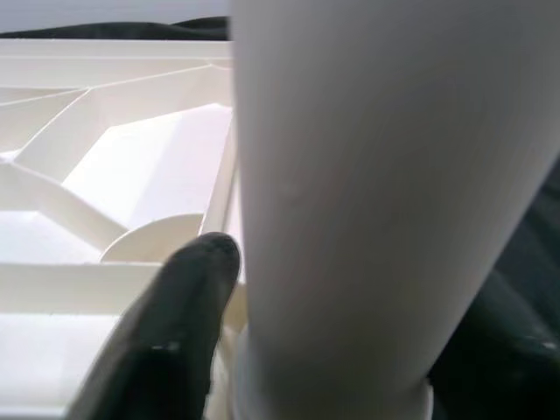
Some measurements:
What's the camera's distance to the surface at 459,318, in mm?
The distance between the lens and the surface at 459,318 is 60 millimeters.
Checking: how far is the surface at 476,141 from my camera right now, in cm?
The surface at 476,141 sits 5.0 centimeters from the camera.
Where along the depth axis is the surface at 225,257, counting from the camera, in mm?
The camera sees the surface at 225,257 at a depth of 77 millimeters.
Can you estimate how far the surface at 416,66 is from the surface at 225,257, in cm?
The estimated distance from the surface at 416,66 to the surface at 225,257 is 5.2 centimeters.
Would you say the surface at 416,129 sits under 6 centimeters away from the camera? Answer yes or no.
yes
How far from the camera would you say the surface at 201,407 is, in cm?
The camera is separated from the surface at 201,407 by 6.3 centimeters.
